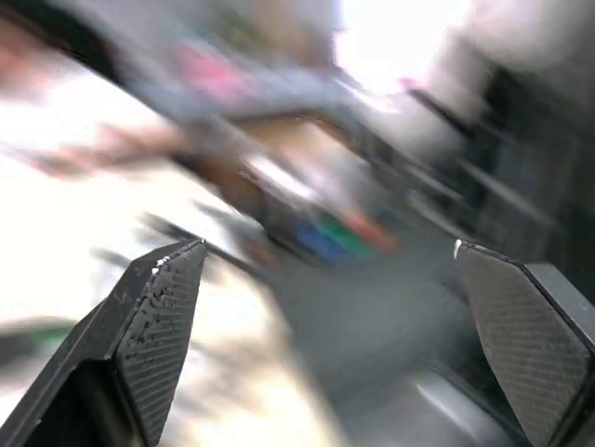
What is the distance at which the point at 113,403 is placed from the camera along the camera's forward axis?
0.200ft

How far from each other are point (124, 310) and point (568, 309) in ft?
0.27

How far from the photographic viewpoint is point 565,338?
65mm

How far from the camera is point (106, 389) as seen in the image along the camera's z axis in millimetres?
60

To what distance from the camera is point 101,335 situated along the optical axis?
0.06 meters

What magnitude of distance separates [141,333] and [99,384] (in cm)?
1.1

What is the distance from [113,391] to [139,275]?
21 mm

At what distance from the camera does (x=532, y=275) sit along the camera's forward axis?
7.3cm

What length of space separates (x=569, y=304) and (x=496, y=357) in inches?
0.84

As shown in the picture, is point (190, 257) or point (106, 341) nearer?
point (106, 341)

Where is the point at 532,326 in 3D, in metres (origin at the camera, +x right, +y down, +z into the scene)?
(0.047, 0.020, 0.073)

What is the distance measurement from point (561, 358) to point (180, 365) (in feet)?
0.26

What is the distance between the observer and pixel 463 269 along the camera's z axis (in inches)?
3.93

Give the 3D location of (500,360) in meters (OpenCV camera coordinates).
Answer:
(0.045, 0.030, 0.081)

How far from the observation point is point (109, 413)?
0.200 feet

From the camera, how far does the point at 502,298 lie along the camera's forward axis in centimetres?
8.2

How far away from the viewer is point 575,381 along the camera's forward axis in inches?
2.42

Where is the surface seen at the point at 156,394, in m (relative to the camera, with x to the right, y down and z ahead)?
(-0.028, 0.033, 0.072)
